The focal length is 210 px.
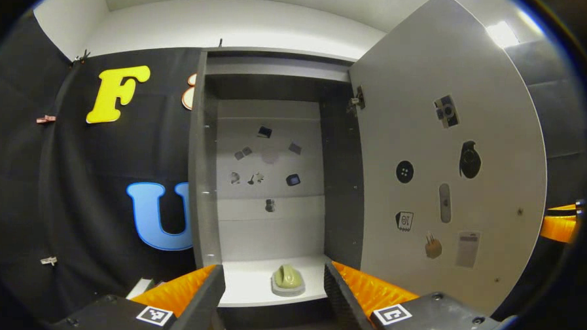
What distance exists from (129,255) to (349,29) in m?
1.92

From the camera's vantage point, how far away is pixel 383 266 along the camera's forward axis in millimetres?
357

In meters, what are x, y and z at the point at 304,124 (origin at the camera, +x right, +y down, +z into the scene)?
(0.043, -0.169, 0.761)

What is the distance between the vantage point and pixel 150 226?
2.086 feet

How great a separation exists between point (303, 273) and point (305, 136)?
522 mm

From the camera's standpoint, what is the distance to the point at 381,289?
96 millimetres

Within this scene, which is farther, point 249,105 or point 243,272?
point 249,105

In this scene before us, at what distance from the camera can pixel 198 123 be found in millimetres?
359

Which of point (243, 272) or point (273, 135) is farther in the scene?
point (273, 135)

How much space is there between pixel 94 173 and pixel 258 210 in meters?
0.70

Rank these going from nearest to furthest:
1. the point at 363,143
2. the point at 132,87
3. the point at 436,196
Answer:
the point at 436,196, the point at 363,143, the point at 132,87

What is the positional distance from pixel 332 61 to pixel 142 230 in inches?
36.39

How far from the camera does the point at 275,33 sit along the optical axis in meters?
0.96

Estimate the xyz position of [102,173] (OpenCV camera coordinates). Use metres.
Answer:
(-0.753, 0.037, 0.573)

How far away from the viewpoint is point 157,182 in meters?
0.67

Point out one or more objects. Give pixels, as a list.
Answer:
- grey cabinet (203, 178)

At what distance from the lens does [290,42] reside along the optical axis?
98.3 centimetres

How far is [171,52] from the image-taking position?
727 mm
